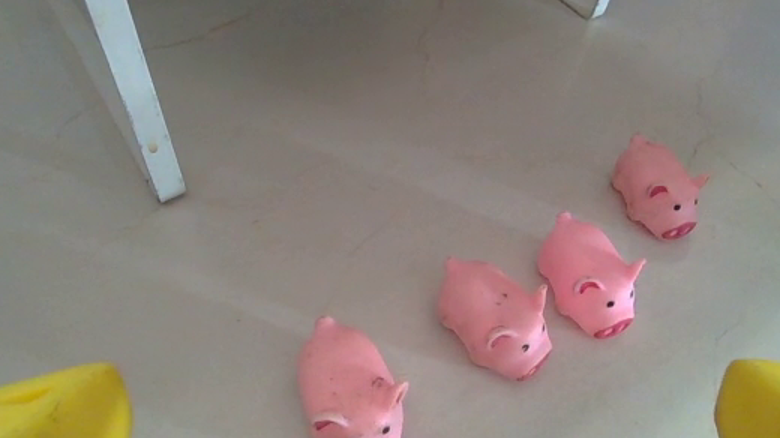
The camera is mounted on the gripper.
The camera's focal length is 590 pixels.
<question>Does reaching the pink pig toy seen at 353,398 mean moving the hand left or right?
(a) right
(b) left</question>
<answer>b</answer>
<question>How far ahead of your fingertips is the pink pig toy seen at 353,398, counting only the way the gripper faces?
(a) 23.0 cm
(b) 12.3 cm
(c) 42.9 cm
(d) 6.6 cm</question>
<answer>d</answer>
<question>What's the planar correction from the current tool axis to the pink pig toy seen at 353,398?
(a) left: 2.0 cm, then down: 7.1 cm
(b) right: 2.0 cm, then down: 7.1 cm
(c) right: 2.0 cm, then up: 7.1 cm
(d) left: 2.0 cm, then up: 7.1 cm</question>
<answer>a</answer>
